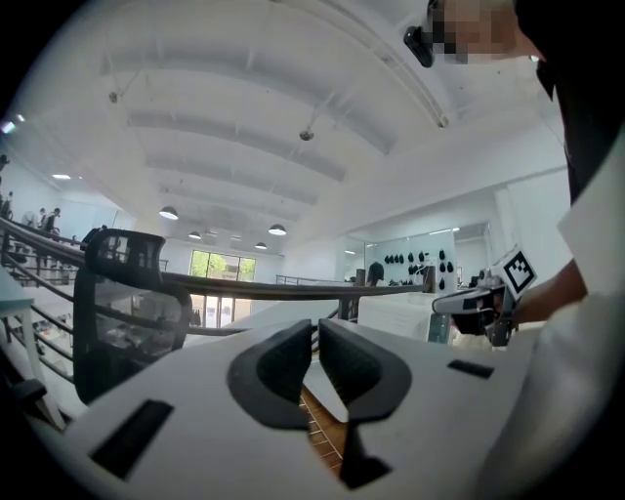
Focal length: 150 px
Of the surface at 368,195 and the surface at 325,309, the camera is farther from the surface at 368,195.
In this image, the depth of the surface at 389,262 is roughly 4.32 metres.
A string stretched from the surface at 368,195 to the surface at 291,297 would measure 2.98 metres.
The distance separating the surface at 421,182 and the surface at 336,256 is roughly 2.70 metres.
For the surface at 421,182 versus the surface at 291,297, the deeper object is the surface at 421,182.
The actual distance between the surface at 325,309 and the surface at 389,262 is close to 2.89 metres.
